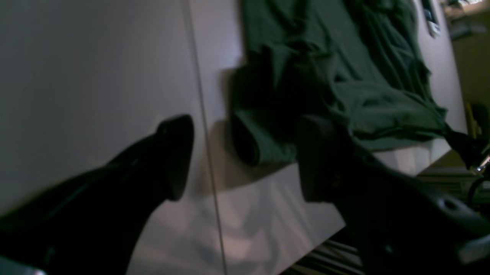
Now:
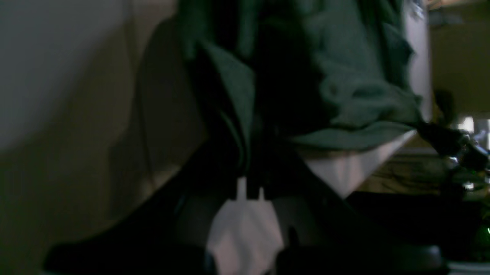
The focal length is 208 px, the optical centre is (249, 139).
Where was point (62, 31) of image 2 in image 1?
[165, 94]
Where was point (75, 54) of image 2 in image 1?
[171, 106]
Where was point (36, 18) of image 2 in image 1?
[153, 89]
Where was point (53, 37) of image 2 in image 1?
[161, 99]
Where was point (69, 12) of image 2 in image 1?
[168, 83]
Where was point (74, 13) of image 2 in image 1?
[171, 83]
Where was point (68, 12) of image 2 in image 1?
[168, 83]
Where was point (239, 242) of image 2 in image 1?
[267, 234]
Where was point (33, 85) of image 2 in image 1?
[151, 126]
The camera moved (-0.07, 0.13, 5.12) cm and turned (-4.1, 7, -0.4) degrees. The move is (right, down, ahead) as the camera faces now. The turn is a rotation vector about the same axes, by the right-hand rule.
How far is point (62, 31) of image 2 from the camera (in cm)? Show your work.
In image 1: (165, 94)
Lens distortion: small
With the camera's turn undone = (165, 94) rotated by (4.1, -7, 0.4) degrees = (132, 74)
Shift in x = 132 − 62 = 70 px
Pixels from centre = 132 − 249 = -117 px
Depth = (focal length × move right − pixels from centre × move ahead) / shift = (208 × (-0.07) − (-117) × 5.12) / 70 = (-14.56 − (-599.04)) / 70 = 584.48 / 70 = 8.3 cm
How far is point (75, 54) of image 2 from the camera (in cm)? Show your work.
In image 1: (171, 106)
Lens distortion: small
With the camera's turn undone = (171, 106) rotated by (4.1, -7, 0.4) degrees = (139, 88)
Shift in x = 139 − 75 = 64 px
Pixels from centre = 139 − 249 = -110 px
Depth = (focal length × move right − pixels from centre × move ahead) / shift = (208 × (-0.07) − (-110) × 5.12) / 64 = (-14.56 − (-563.2)) / 64 = 548.64 / 64 = 8.6 cm
